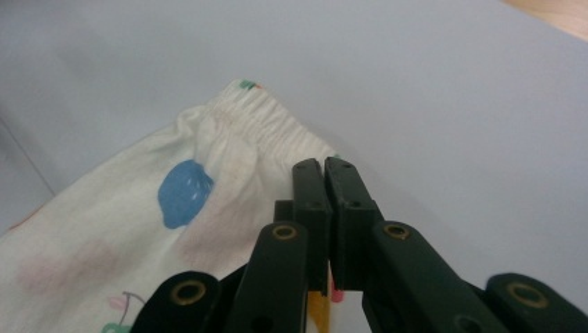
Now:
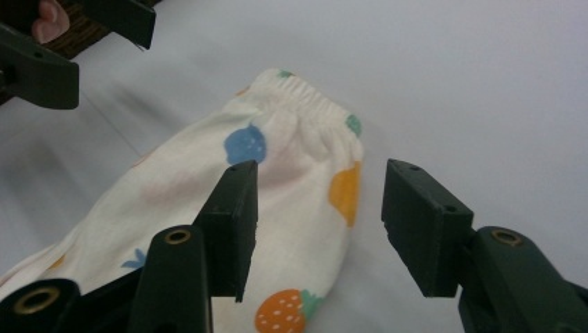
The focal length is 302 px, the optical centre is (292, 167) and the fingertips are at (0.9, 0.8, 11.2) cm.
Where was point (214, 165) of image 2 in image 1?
[142, 230]
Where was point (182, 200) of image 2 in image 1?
[87, 286]
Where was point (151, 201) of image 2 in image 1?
[35, 288]
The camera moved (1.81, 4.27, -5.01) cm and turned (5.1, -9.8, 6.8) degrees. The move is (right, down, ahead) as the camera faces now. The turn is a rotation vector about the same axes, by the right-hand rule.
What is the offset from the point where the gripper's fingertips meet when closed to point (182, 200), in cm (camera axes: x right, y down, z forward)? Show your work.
Same point in image 1: (87, 286)
Lens distortion: small
Without the rotation = (87, 286) rotated by (-5.1, 9.8, -6.8) degrees = (164, 325)
Shift in y = 325 - 200 = 125 px
Pixels from centre = 325 - 167 = 158 px
Depth = (focal length × move down - pixels from centre × move ahead) / shift = (302 × 4.27 - 158 × (-5.01)) / 125 = (1289.54 - (-791.58)) / 125 = 2081.12 / 125 = 16.6 cm
Right of the camera = (x - centre x) × depth / focal length = (182 - 292) × 16.6 / 302 = -6.0 cm
Down from the camera = (y - centre y) × depth / focal length = (200 - 167) × 16.6 / 302 = 1.8 cm
Offset = (right, down, depth) - fingertips = (-6.0, 1.8, 16.6) - (0.9, 0.8, 11.2) = (-6.9, 1.0, 5.4) cm
Would the fingertips close on that exact spot? no
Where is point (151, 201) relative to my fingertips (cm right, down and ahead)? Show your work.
Same point in image 1: (35, 288)
Lens distortion: small
Without the rotation = (35, 288) rotated by (-5.1, 9.8, -6.8) degrees = (121, 329)
Shift in y = 329 - 201 = 128 px
Pixels from centre = 329 - 167 = 162 px
Depth = (focal length × move down - pixels from centre × move ahead) / shift = (302 × 4.27 - 162 × (-5.01)) / 128 = (1289.54 - (-811.62)) / 128 = 2101.16 / 128 = 16.4 cm
Right of the camera = (x - centre x) × depth / focal length = (151 - 292) × 16.4 / 302 = -7.7 cm
Down from the camera = (y - centre y) × depth / focal length = (201 - 167) × 16.4 / 302 = 1.8 cm
Offset = (right, down, depth) - fingertips = (-7.7, 1.8, 16.4) - (0.9, 0.8, 11.2) = (-8.6, 1.0, 5.2) cm
Would the fingertips close on that exact spot? no
